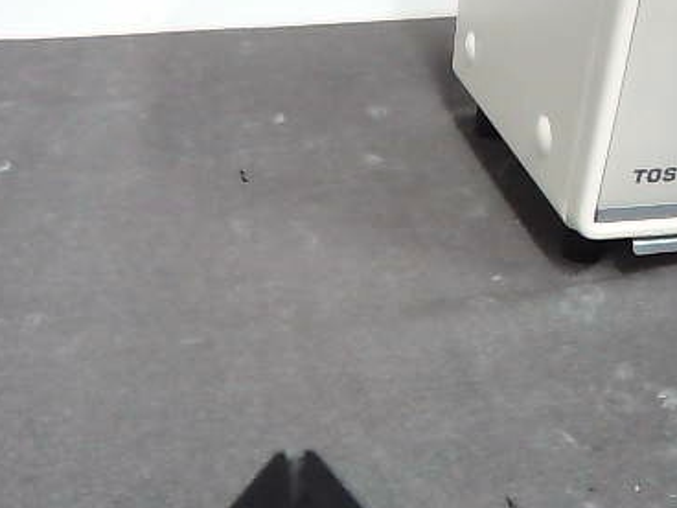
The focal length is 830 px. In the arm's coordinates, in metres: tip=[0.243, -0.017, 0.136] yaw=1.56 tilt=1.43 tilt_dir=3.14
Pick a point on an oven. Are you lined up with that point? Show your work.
Oven: at (668, 13)
Where the gripper would land if it went straight down: below the image
Gap right in the image ≈ 0.136 m
Gap up in the image ≈ 0.220 m
Image right, in the arm's axes = (cos(yaw), sin(yaw)) = (cos(1.56), sin(1.56)) = (0.011, 1.000)
Image up, in the arm's axes = (-sin(yaw), cos(yaw)) = (-1.000, 0.011)
Move = gap right × image right + gap up × image up = 0.136 × (0.011, 1.000) + 0.220 × (-1.000, 0.011) = (-0.219, 0.138) m
Target = tip + move = (0.243, -0.017) + (-0.219, 0.138) = (0.024, 0.121) m
Distance to move = √((-0.219)² + 0.138²) = 0.259 m
Lined up (within 0.02 m)? 0.259 ≥ 0.02, so no
